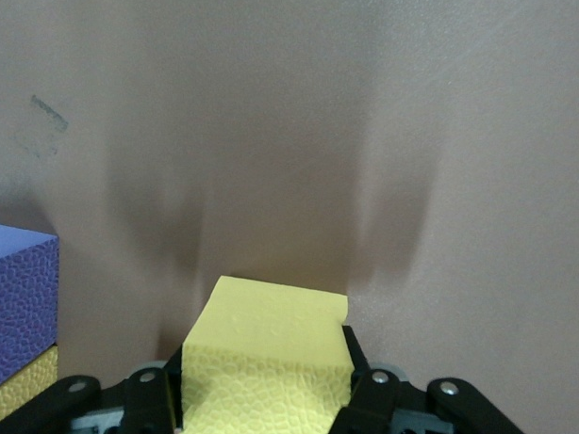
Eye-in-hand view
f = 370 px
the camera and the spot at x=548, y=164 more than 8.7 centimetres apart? Yes
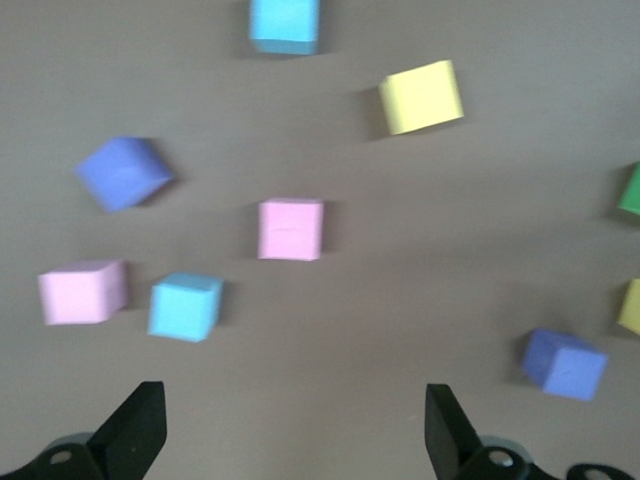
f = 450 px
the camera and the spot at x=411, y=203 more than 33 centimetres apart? Yes
